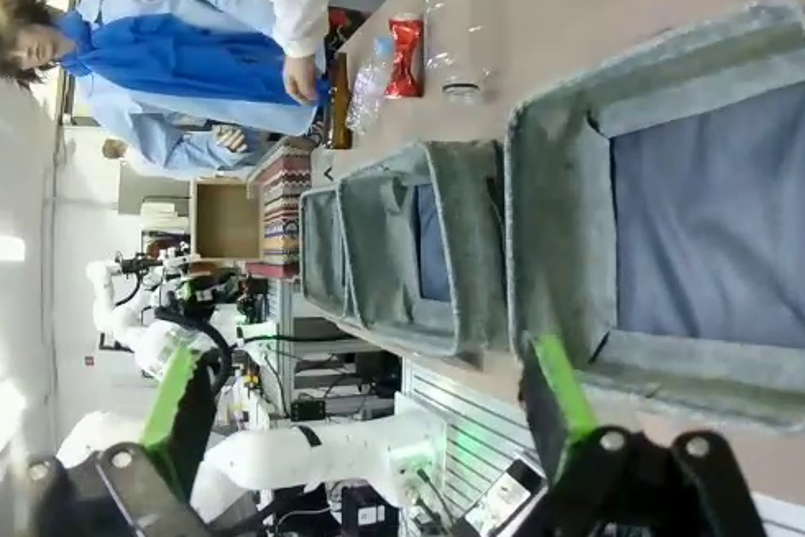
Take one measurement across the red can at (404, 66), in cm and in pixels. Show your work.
Physical size ≈ 11.8 cm
Opposite edges: (404, 15), (404, 96)
Size in pixels = 96 − 15 = 81 px
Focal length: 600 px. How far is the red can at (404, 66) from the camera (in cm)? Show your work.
Depth = focal length × physical size ÷ size in pixels = 600 × 11.8 ÷ 81 = 87.4 cm
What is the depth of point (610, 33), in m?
0.471
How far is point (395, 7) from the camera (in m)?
0.948
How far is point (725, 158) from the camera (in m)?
0.348
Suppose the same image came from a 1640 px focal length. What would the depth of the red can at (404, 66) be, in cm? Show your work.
Depth = focal length × physical size ÷ size in pixels = 1640 × 11.8 ÷ 81 = 238.9 cm
